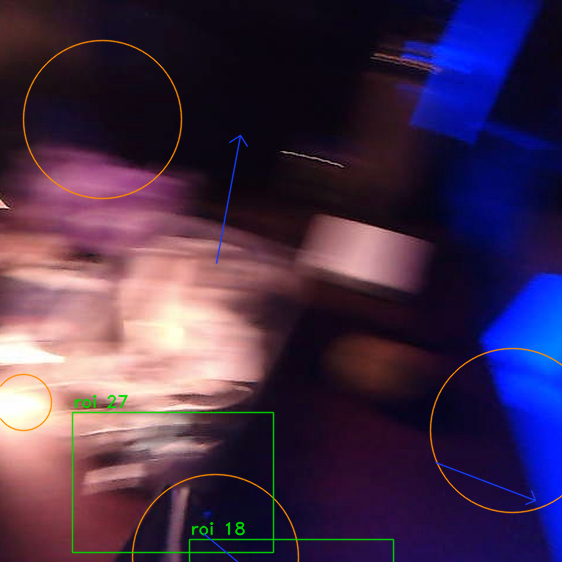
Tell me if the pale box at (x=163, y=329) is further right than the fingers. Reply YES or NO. NO
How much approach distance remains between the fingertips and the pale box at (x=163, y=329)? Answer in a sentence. It's 31.8 cm.
